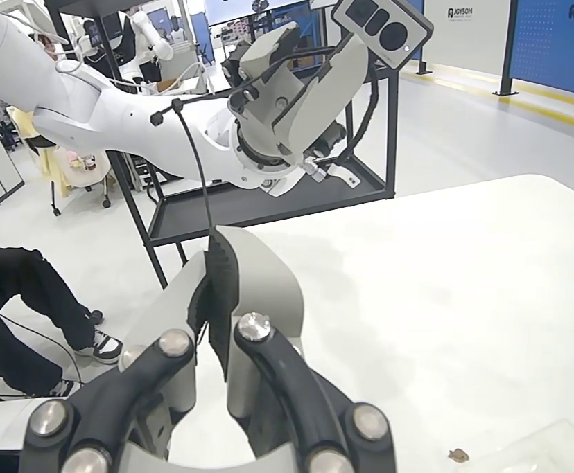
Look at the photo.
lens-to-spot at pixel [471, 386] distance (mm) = 335
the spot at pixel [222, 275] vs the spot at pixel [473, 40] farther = spot at pixel [473, 40]
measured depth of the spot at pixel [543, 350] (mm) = 355
